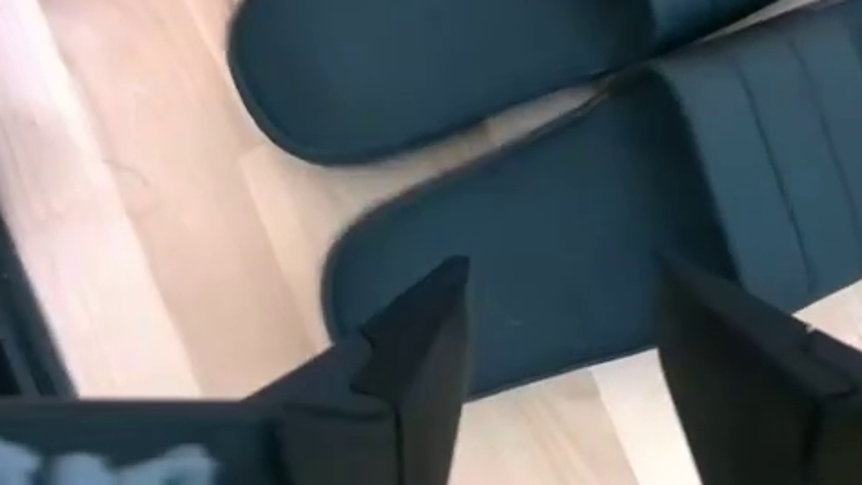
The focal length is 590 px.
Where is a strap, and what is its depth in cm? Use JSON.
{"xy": [777, 98], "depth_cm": 17.6}
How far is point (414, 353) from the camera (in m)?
0.068
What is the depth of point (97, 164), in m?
0.223
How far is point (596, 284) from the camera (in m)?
0.206
